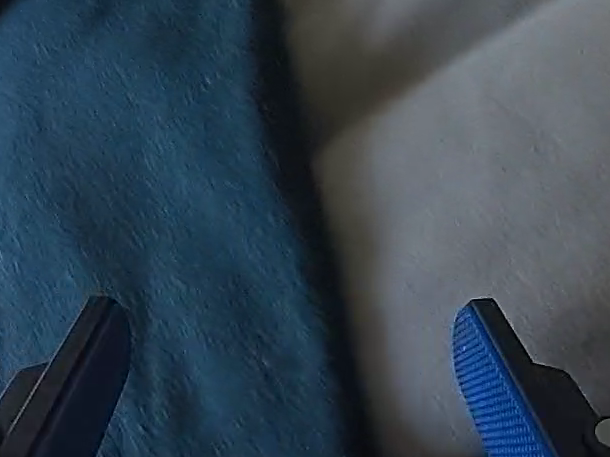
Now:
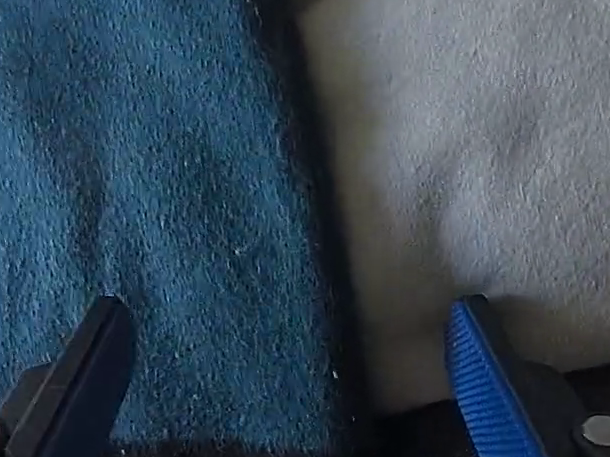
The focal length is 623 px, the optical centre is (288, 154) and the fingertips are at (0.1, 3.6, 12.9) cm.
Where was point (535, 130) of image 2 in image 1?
[506, 251]
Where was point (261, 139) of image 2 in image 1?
[283, 269]
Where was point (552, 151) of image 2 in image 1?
[520, 267]
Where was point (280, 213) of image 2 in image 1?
[300, 330]
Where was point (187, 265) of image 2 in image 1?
[224, 375]
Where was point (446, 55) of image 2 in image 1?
[433, 192]
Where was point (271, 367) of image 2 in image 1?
out of view
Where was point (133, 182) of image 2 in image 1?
[175, 304]
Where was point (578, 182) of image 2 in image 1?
[542, 291]
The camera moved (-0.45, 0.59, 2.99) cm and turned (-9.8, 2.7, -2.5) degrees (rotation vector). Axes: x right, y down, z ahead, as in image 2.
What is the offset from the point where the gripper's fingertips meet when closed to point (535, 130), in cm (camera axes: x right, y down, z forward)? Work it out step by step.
In image 1: (506, 251)
Lens distortion: noticeable, but triangulation still works here
Without the rotation = (506, 251) rotated by (9.8, -2.7, 2.5) degrees = (469, 152)
Shift in x = 469 - 535 = -66 px
Pixels from centre = 469 - 288 = 181 px
Depth = (focal length * move right - pixels from centre * move ahead) / shift = (623 * (-0.45) - 181 * 2.99) / (-66) = (-280.35 - 541.19) / (-66) = -821.54 / (-66) = 12.4 cm
Right of the camera ≈ 5.2 cm
Down from the camera ≈ -0.5 cm
From the fingertips = (right, down, depth) - fingertips = (5.2, -0.5, 12.4) - (0.1, 3.6, 12.9) = (5.1, -4.1, -0.5) cm
Would closing now pinch that exact spot? no
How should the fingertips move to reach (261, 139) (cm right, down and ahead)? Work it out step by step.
In image 1: (283, 269)
Lens distortion: small
Without the rotation = (283, 269) rotated by (9.8, -2.7, 2.5) degrees = (251, 160)
Shift in y = 160 - 139 = 21 px
Pixels from centre = 160 - 154 = 6 px
Depth = (focal length * move down - pixels from centre * move ahead) / shift = (623 * 0.59 - 6 * 2.99) / 21 = (367.57 - 17.94) / 21 = 349.63 / 21 = 16.6 cm
Right of the camera = (x - centre x) * depth / focal length = (261 - 288) * 16.6 / 623 = -0.7 cm
Down from the camera = (y - centre y) * depth / focal length = (139 - 154) * 16.6 / 623 = -0.4 cm
From the fingertips = (right, down, depth) - fingertips = (-0.7, -0.4, 16.6) - (0.1, 3.6, 12.9) = (-0.8, -4.0, 3.7) cm
Would closing now pinch that exact spot? no
